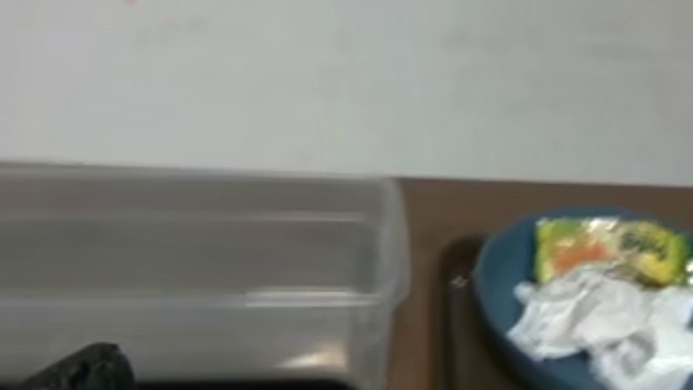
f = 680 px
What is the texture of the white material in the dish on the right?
Crumpled and wrinkled
What distance separates the point at (x=627, y=328) from the point at (x=616, y=255)?
77 mm
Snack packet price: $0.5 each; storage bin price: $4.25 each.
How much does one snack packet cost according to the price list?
One snack packet costs $0.5.
How far is the point at (x=616, y=255) from me, looking through this camera?
489 mm
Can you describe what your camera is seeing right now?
A clear plastic container sits on a brown surface on the left, in front of a pale, plain background. On the right, a blue dish holds a colourful yellow and green packet and some crumpled white material, with a dark tray partly visible beneath it. The picture is rather blurry.
Find the distance between the point at (x=627, y=328) and the camera.
427 mm
please estimate depth for the spot at (x=435, y=172)
657 mm
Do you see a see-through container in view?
Yes, there is a clear plastic container on the left.
